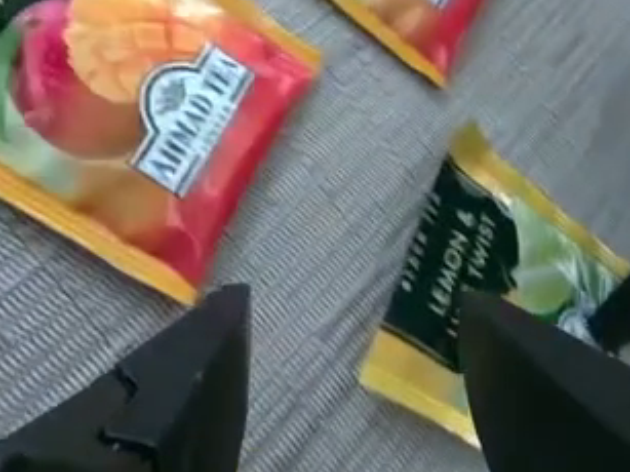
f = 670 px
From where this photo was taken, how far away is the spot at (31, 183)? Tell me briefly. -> The camera sees the spot at (31, 183) at a depth of 11.6 centimetres.
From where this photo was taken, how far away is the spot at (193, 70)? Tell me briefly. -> The camera sees the spot at (193, 70) at a depth of 13.6 centimetres.
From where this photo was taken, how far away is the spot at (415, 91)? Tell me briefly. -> The camera sees the spot at (415, 91) at a depth of 16.5 centimetres.
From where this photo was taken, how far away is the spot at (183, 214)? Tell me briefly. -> The camera sees the spot at (183, 214) at a depth of 12.8 centimetres.
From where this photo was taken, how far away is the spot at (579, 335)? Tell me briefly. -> The camera sees the spot at (579, 335) at a depth of 17.5 centimetres.
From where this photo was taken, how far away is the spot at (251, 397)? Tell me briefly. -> The camera sees the spot at (251, 397) at a depth of 13.0 centimetres.
